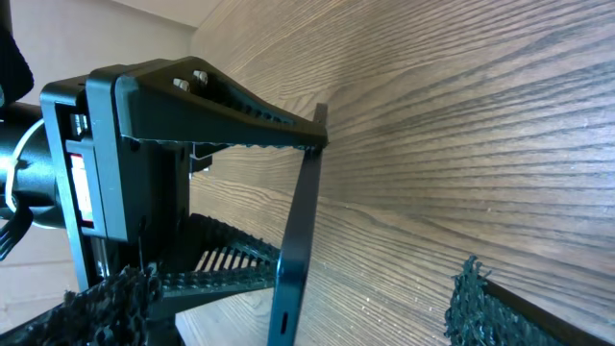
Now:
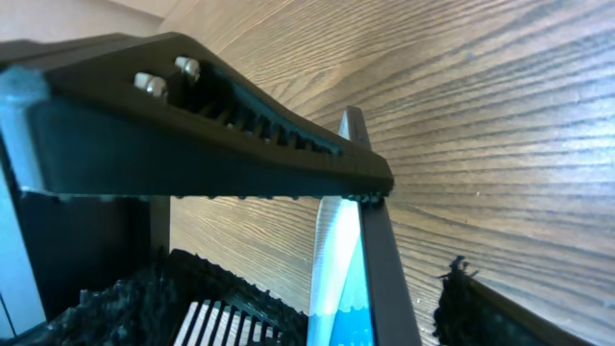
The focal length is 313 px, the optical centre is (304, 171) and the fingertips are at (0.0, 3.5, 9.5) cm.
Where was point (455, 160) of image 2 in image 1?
[468, 177]
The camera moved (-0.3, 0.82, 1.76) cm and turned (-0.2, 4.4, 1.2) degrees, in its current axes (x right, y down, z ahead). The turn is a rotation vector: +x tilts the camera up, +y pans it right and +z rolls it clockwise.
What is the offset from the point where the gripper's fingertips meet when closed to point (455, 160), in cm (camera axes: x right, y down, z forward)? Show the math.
Same point in image 1: (468, 177)
Lens distortion: small
With the camera's turn undone = (468, 177) rotated by (0.2, -4.4, -1.2) degrees = (439, 173)
Parallax in x = 439 − 455 = -16 px
Pixels from centre = 439 − 304 = 135 px
Depth = (focal length × move right − pixels from centre × move ahead) / parallax = (313 × (-0.3) − 135 × 1.76) / (-16) = (-93.9 − 237.6) / (-16) = -331.5 / (-16) = 20.7 cm
Right of the camera = (x − centre x) × depth / focal length = (455 − 304) × 20.7 / 313 = 10.0 cm
Down from the camera = (y − centre y) × depth / focal length = (160 − 171) × 20.7 / 313 = -0.7 cm
From the fingertips = (right, down, depth) − fingertips = (10.0, -0.7, 20.7) − (0.0, 3.5, 9.5) = (10.0, -4.2, 11.2) cm
Would the fingertips close on that exact spot? no
